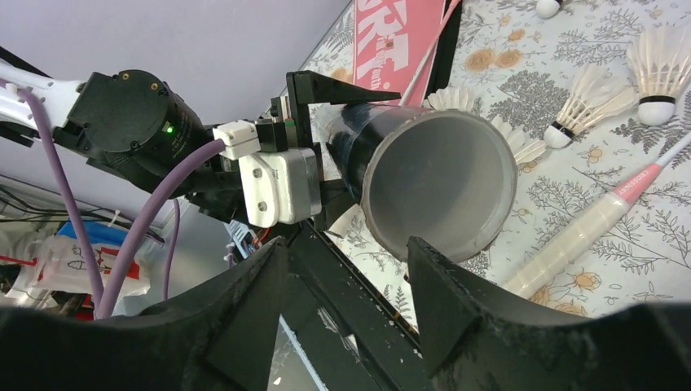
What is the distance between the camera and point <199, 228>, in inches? Approximately 29.7 in.
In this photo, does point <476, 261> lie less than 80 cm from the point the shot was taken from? Yes
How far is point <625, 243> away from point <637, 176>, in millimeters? That's roughly 62 mm.
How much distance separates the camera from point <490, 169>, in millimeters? 163 mm from the camera.
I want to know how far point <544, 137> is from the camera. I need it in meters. Around 0.391 m.
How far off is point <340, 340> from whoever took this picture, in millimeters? Its depth is about 449 mm.
